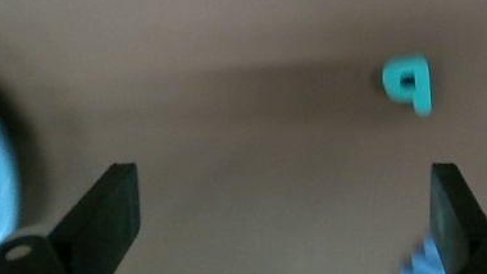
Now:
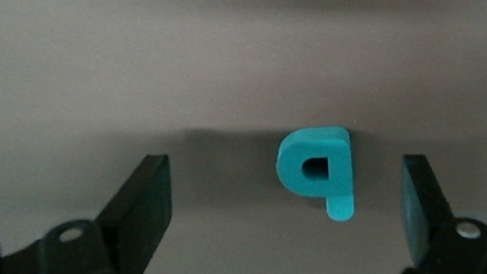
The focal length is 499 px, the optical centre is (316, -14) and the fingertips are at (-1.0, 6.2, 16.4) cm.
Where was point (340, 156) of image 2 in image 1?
[422, 75]
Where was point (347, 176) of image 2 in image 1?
[427, 87]
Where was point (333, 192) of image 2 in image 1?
[419, 99]
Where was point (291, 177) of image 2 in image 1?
[393, 90]
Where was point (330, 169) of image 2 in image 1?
[416, 84]
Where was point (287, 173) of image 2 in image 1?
[390, 87]
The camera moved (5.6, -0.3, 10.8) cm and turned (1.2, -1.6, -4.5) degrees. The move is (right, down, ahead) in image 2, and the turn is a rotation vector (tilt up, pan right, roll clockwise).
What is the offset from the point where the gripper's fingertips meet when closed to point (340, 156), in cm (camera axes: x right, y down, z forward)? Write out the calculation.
Match in image 1: (422, 75)
Lens distortion: small
With the camera's turn undone = (422, 75) rotated by (-1.2, 1.6, 4.5) degrees = (429, 95)
Parallax in x = 429 - 340 = 89 px
Pixels from centre = 429 - 316 = 113 px
Depth = (focal length * move right - pixels from centre * move ahead) / parallax = (499 * 5.6 - 113 * 10.8) / 89 = (2794.4 - 1220.4) / 89 = 1574 / 89 = 17.7 cm
Right of the camera = (x - centre x) * depth / focal length = (340 - 316) * 17.7 / 499 = 0.9 cm
Down from the camera = (y - centre y) * depth / focal length = (156 - (-14)) * 17.7 / 499 = 6.0 cm
Offset = (right, down, depth) - fingertips = (0.9, 6.0, 17.7) - (-1.0, 6.2, 16.4) = (1.9, -0.2, 1.3) cm
Between the fingers? maybe
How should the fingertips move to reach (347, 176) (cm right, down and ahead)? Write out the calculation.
Match in image 1: (427, 87)
Lens distortion: small
With the camera's turn undone = (427, 87) rotated by (-1.2, 1.6, 4.5) degrees = (433, 108)
Parallax in x = 433 - 347 = 86 px
Pixels from centre = 433 - 316 = 117 px
Depth = (focal length * move right - pixels from centre * move ahead) / parallax = (499 * 5.6 - 117 * 10.8) / 86 = (2794.4 - 1263.6) / 86 = 1530.8 / 86 = 17.8 cm
Right of the camera = (x - centre x) * depth / focal length = (347 - 316) * 17.8 / 499 = 1.1 cm
Down from the camera = (y - centre y) * depth / focal length = (176 - (-14)) * 17.8 / 499 = 6.8 cm
Offset = (right, down, depth) - fingertips = (1.1, 6.8, 17.8) - (-1.0, 6.2, 16.4) = (2.1, 0.6, 1.4) cm
Between the fingers? maybe
